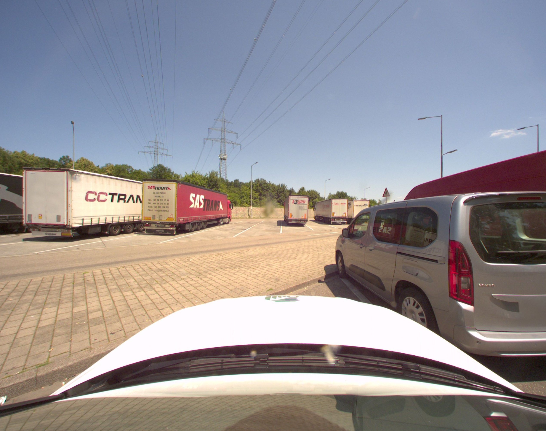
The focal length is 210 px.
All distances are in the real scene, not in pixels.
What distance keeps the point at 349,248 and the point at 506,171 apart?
3060mm

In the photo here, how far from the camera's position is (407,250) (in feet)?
8.47

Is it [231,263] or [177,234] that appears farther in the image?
[177,234]

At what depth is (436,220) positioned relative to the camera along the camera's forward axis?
219 cm

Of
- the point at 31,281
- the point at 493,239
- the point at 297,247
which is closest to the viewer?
the point at 493,239

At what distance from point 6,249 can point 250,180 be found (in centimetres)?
4866

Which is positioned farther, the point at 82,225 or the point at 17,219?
the point at 17,219

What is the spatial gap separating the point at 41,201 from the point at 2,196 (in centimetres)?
524

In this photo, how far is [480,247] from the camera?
2174mm

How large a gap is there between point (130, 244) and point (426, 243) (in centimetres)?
1366

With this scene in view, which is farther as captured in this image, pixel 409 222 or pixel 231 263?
pixel 231 263

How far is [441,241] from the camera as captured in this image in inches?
82.2

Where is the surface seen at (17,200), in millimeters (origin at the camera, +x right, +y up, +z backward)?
(-17264, 993, -14708)

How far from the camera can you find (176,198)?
49.6 ft

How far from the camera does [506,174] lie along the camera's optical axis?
3641mm

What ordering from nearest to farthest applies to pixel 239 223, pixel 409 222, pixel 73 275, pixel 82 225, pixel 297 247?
1. pixel 409 222
2. pixel 73 275
3. pixel 297 247
4. pixel 82 225
5. pixel 239 223

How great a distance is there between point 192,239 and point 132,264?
7354mm

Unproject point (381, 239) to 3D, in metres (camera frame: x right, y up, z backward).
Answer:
(1.69, -0.36, -3.22)

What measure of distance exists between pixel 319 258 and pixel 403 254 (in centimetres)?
437

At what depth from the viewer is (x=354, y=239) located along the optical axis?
14.4ft

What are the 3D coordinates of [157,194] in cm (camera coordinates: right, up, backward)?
(-824, 149, -1527)

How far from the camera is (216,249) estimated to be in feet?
30.7

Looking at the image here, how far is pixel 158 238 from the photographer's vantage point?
1428 cm
